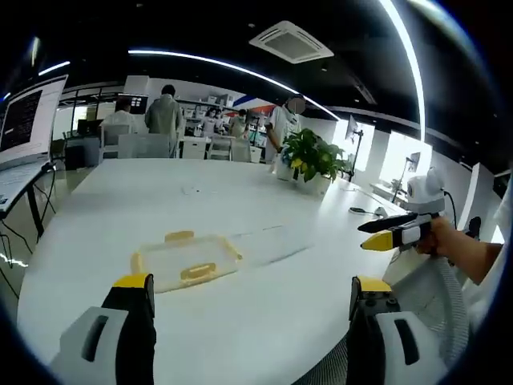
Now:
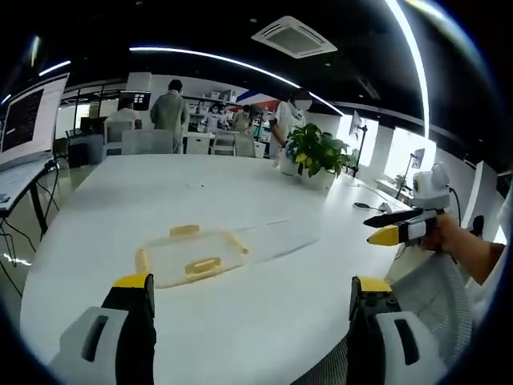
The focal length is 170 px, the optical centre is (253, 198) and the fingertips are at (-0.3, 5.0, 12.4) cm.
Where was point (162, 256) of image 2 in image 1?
[157, 261]
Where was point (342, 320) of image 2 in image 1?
[341, 322]
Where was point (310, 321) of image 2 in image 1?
[306, 325]
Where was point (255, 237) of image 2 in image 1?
[250, 242]
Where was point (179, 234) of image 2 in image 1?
[174, 239]
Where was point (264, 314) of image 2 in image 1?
[260, 319]
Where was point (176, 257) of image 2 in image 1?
[171, 263]
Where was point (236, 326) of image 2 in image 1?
[231, 330]
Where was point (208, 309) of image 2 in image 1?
[204, 313]
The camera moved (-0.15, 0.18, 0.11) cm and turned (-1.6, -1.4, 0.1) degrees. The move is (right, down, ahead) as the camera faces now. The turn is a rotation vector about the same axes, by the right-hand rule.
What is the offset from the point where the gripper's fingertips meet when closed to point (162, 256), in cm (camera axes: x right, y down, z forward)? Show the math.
Same point in image 1: (157, 261)
Lens distortion: too large to triangulate
Depth by eye ≈ 25.7 cm
Right of the camera ≈ -16.1 cm
Down from the camera ≈ 10.1 cm
From the fingertips = (right, down, depth) − fingertips = (-16.1, 10.1, 25.7) − (-0.3, 5.0, 12.4) = (-15.8, 5.1, 13.3) cm
If I closed now, would that point be between the fingertips? no
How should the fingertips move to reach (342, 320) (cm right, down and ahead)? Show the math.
Same point in image 1: (341, 322)
Lens distortion: too large to triangulate
Depth by eye ≈ 19.1 cm
Right of the camera ≈ 14.3 cm
Down from the camera ≈ 19.5 cm
From the fingertips = (right, down, depth) − fingertips = (14.3, 19.5, 19.1) − (-0.3, 5.0, 12.4) = (14.6, 14.5, 6.7) cm
If I closed now, would that point be between the fingertips? no
